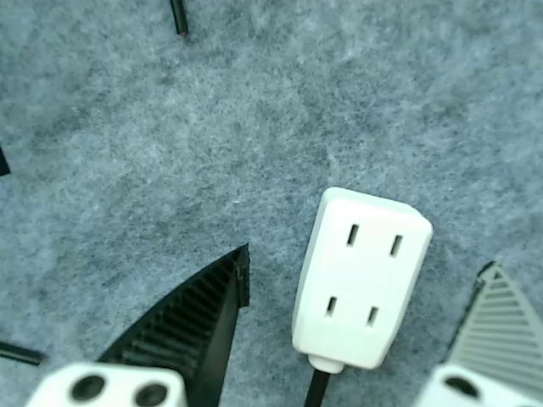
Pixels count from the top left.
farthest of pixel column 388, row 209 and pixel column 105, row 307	Pixel column 105, row 307.
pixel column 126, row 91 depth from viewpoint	0.11m.
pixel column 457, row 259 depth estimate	0.12m.
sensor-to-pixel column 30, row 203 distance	0.12m.
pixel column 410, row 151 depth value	0.12m.
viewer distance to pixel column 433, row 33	0.11m.
